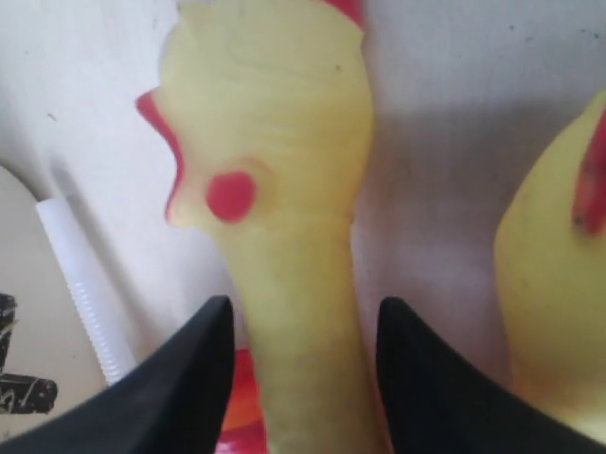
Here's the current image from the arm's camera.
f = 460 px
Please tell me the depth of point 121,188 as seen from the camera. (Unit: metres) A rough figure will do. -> 0.18 metres
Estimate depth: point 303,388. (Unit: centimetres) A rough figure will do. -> 10 centimetres
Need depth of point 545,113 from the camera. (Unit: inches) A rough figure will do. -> 4 inches
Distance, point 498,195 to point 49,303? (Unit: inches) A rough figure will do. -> 7 inches
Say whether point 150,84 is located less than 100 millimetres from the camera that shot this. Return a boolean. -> false
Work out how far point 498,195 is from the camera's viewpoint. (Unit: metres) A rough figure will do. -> 0.12 metres
